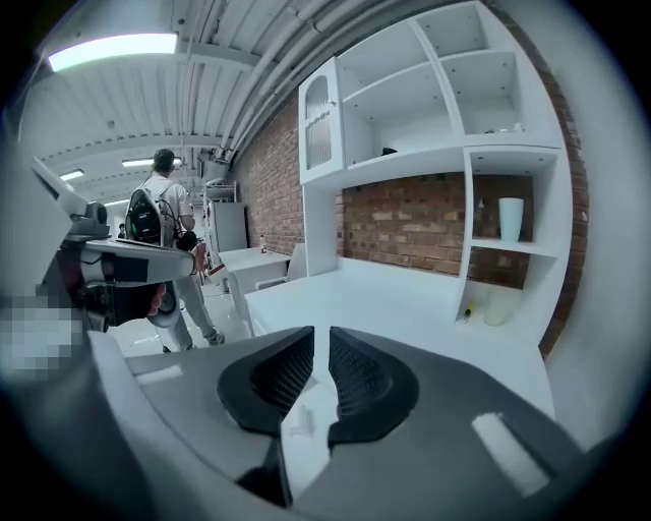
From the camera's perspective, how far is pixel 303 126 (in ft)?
2.257

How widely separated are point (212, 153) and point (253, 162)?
6.066 feet

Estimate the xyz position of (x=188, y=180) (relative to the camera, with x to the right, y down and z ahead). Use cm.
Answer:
(-414.8, -227.4, 358.5)

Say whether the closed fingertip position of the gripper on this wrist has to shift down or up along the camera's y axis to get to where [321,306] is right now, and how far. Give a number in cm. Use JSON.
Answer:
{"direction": "down", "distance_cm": 14.5}

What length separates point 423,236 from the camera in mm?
668

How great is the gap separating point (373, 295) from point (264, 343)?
605 mm

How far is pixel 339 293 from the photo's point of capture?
0.657 meters

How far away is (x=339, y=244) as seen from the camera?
3.583 ft

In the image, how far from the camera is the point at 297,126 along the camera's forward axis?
1.220 metres

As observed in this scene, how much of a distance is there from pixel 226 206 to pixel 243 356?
2.862m

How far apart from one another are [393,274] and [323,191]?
0.606 m

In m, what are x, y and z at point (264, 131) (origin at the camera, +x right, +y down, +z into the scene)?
(-0.805, -1.714, 1.742)

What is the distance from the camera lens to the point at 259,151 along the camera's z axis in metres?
1.906

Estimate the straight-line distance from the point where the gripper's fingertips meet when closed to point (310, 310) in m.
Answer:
0.451

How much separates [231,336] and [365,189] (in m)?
1.829

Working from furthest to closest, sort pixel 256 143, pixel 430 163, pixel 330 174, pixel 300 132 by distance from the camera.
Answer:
pixel 256 143 → pixel 300 132 → pixel 330 174 → pixel 430 163

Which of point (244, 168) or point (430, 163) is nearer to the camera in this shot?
point (430, 163)

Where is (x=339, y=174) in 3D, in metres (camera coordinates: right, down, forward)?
(0.073, -0.345, 0.621)

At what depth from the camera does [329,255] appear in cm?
96.9

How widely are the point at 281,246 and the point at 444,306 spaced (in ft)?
5.275

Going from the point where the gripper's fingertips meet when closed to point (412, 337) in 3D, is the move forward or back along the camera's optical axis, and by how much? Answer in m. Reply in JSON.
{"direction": "forward", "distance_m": 0.244}

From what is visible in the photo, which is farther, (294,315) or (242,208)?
(242,208)

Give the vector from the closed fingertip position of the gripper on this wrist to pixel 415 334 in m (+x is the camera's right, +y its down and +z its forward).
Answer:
(0.265, 0.171, 0.252)

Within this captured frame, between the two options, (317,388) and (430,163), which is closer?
(317,388)

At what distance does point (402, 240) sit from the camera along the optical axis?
2.473ft

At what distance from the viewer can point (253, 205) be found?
226.5cm

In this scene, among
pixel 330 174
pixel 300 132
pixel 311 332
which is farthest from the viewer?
pixel 300 132
